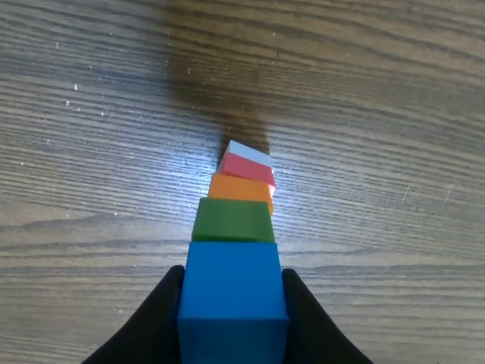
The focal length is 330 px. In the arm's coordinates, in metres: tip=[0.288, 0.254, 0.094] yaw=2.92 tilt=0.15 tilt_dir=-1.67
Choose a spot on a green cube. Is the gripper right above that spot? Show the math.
Green cube: at (232, 221)
Spot straight below the gripper: (229, 287)
Offset right in the picture: about 0.000 m
Offset up in the picture: about 0.013 m
Picture right, in the arm's axes = (cos(yaw), sin(yaw)) = (cos(2.92), sin(2.92)) = (-0.976, 0.220)
Picture up, in the arm's axes = (-sin(yaw), cos(yaw)) = (-0.220, -0.976)
Move = offset right * picture right + offset up * picture up = 0.000 * (-0.976, 0.220) + 0.013 * (-0.220, -0.976) = (-0.003, -0.013) m
Target = tip + move = (0.288, 0.254) + (-0.003, -0.013) = (0.285, 0.241) m
Distance to move = sqrt((-0.003)^2 + (-0.013)^2) = 0.013 m
Lined up (within 0.02 m)? 0.013 < 0.02, so yes
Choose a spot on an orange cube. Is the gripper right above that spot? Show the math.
Orange cube: at (240, 189)
Spot straight below the gripper: (229, 287)
Offset right in the picture: about 0.003 m
Offset up in the picture: about 0.013 m
Picture right, in the arm's axes = (cos(yaw), sin(yaw)) = (cos(2.92), sin(2.92)) = (-0.976, 0.220)
Picture up, in the arm's axes = (-sin(yaw), cos(yaw)) = (-0.220, -0.976)
Move = offset right * picture right + offset up * picture up = 0.003 * (-0.976, 0.220) + 0.013 * (-0.220, -0.976) = (-0.006, -0.012) m
Target = tip + move = (0.288, 0.254) + (-0.006, -0.012) = (0.282, 0.242) m
Distance to move = sqrt((-0.006)^2 + (-0.012)^2) = 0.013 m
Lined up (within 0.02 m)? 0.013 < 0.02, so yes
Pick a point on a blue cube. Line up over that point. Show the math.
Blue cube: at (232, 307)
Spot straight below the gripper: (229, 287)
Offset right in the picture: about 0.001 m
Offset up in the picture: about 0.009 m (measured in the arm's xy plane; from this camera angle, the point appears below the landing spot)
Picture right, in the arm's axes = (cos(yaw), sin(yaw)) = (cos(2.92), sin(2.92)) = (-0.976, 0.220)
Picture up, in the arm's axes = (-sin(yaw), cos(yaw)) = (-0.220, -0.976)
Move = offset right * picture right + offset up * picture up = 0.001 * (-0.976, 0.220) + 0.009 * (-0.220, -0.976) = (-0.003, -0.009) m
Target = tip + move = (0.288, 0.254) + (-0.003, -0.009) = (0.285, 0.245) m
Distance to move = sqrt((-0.003)^2 + (-0.009)^2) = 0.009 m
Lined up before moving (within 0.02 m)? 0.009 < 0.02, so yes
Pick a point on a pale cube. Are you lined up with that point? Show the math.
Pale cube: at (248, 155)
Spot straight below the gripper: (229, 287)
Offset right in the picture: about 0.006 m
Offset up in the picture: about 0.017 m
Picture right, in the arm's axes = (cos(yaw), sin(yaw)) = (cos(2.92), sin(2.92)) = (-0.976, 0.220)
Picture up, in the arm's axes = (-sin(yaw), cos(yaw)) = (-0.220, -0.976)
Move = offset right * picture right + offset up * picture up = 0.006 * (-0.976, 0.220) + 0.017 * (-0.220, -0.976) = (-0.010, -0.015) m
Target = tip + move = (0.288, 0.254) + (-0.010, -0.015) = (0.278, 0.239) m
Distance to move = sqrt((-0.010)^2 + (-0.015)^2) = 0.018 m
Lined up (within 0.02 m)? 0.018 < 0.02, so yes
